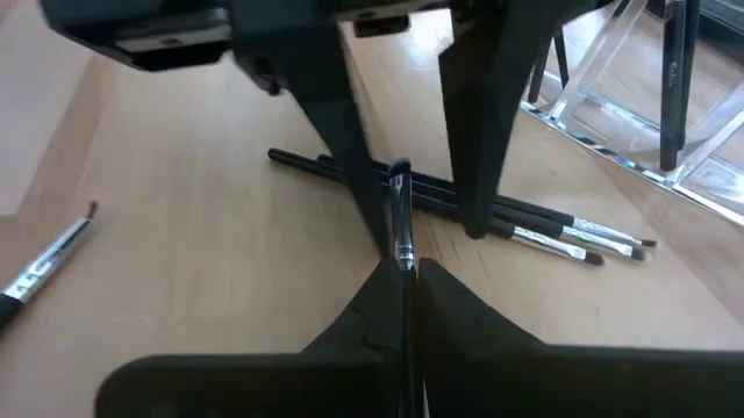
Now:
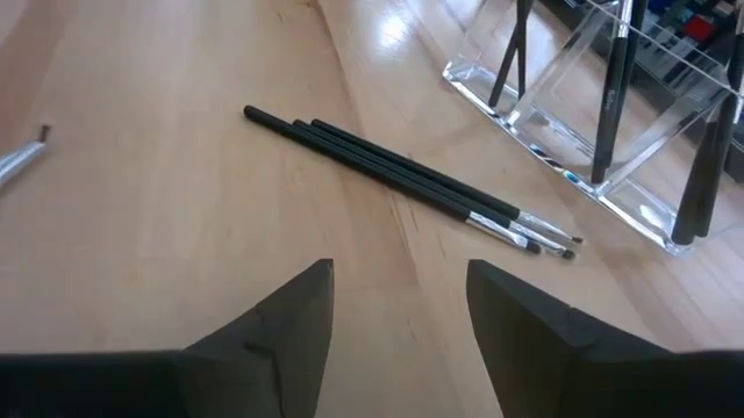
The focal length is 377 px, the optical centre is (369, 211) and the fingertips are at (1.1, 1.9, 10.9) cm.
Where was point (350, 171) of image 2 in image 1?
[381, 201]
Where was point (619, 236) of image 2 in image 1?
[702, 228]
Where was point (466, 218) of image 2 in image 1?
[511, 235]
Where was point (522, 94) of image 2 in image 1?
[566, 82]
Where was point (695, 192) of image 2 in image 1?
out of view
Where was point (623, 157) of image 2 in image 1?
[702, 133]
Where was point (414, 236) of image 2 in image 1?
[453, 261]
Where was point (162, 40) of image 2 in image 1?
[189, 98]
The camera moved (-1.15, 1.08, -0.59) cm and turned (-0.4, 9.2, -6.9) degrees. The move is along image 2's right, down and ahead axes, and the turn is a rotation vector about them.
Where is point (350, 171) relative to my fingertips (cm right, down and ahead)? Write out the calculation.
Match in image 1: (381, 201)
Lens distortion: small
Without the rotation = (381, 201) rotated by (0.4, -9.2, 6.9) degrees = (322, 196)
Parallax in x = 322 − 350 = -28 px
Pixels from centre = 322 − 369 = -47 px
Depth = (focal length × move right − pixels from centre × move ahead) ÷ parallax = (377 × (-1.15) − (-47) × (-0.59)) ÷ (-28) = (-433.55 − 27.73) ÷ (-28) = -461.28 ÷ (-28) = 16.5 cm
Right of the camera = (x − centre x) × depth ÷ focal length = (350 − 369) × 16.5 ÷ 377 = -0.8 cm
Down from the camera = (y − centre y) × depth ÷ focal length = (171 − 211) × 16.5 ÷ 377 = -1.8 cm
Offset = (right, down, depth) − fingertips = (-0.8, -1.8, 16.5) − (1.1, 1.9, 10.9) = (-1.9, -3.7, 5.6) cm
Between the fingers? no
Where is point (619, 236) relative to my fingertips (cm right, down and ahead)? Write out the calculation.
Match in image 1: (702, 228)
Lens distortion: small
Without the rotation = (702, 228) rotated by (0.4, -9.2, 6.9) degrees = (603, 256)
Parallax in y = 256 − 236 = 20 px
Pixels from centre = 256 − 211 = 45 px
Depth = (focal length × move down − pixels from centre × move ahead) ÷ parallax = (377 × 1.08 − 45 × (-0.59)) ÷ 20 = (407.16 − (-26.55)) ÷ 20 = 433.71 ÷ 20 = 21.7 cm
Right of the camera = (x − centre x) × depth ÷ focal length = (619 − 369) × 21.7 ÷ 377 = 14.4 cm
Down from the camera = (y − centre y) × depth ÷ focal length = (236 − 211) × 21.7 ÷ 377 = 1.4 cm
Offset = (right, down, depth) − fingertips = (14.4, 1.4, 21.7) − (1.1, 1.9, 10.9) = (13.3, -0.5, 10.8) cm
Between the fingers? no
